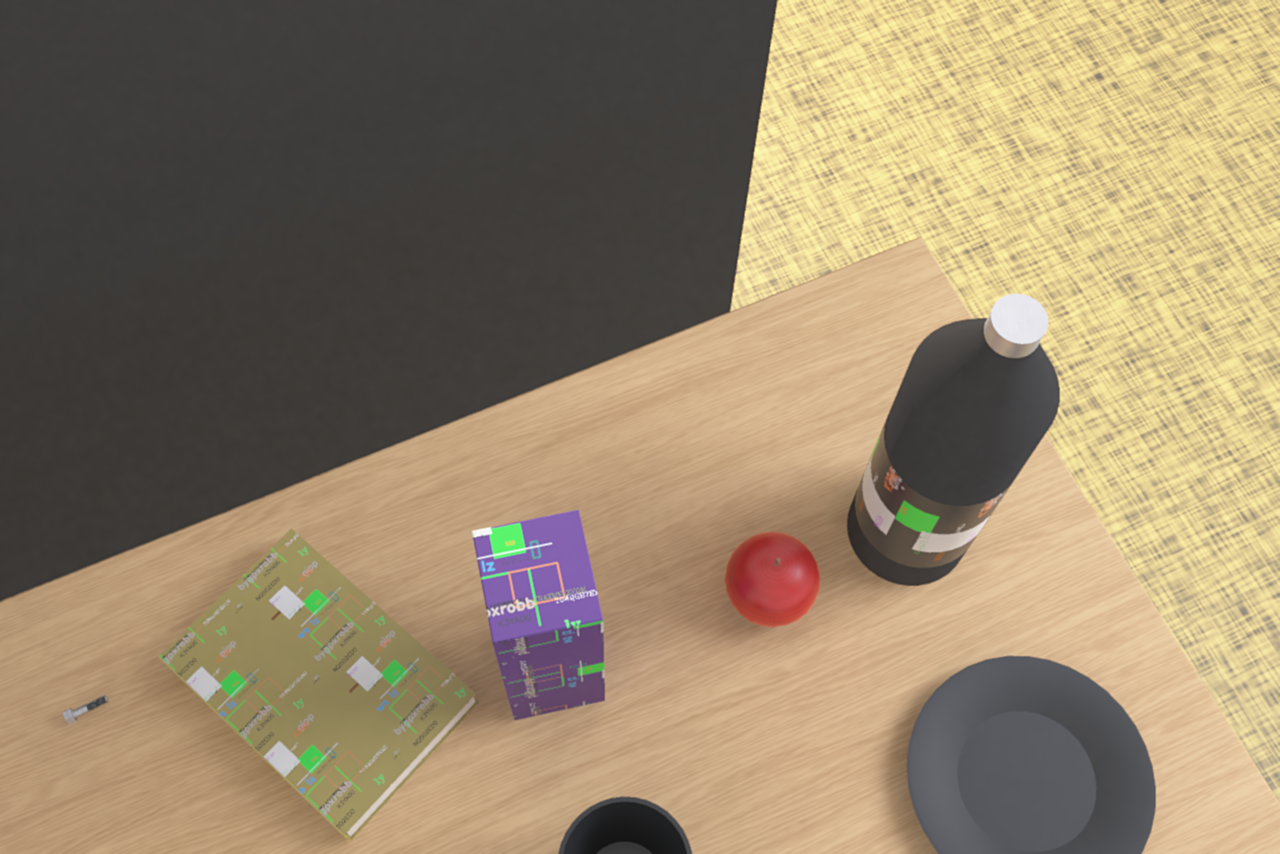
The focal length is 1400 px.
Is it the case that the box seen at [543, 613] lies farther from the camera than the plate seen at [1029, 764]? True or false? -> false
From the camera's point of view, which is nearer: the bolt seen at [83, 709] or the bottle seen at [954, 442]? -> bottle
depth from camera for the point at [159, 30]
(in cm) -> 96.6
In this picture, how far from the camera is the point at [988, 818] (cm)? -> 92.7
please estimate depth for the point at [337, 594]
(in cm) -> 96.3
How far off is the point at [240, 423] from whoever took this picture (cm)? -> 146.5
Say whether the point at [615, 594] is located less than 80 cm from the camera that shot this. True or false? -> false
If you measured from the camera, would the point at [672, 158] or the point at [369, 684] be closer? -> point at [369, 684]
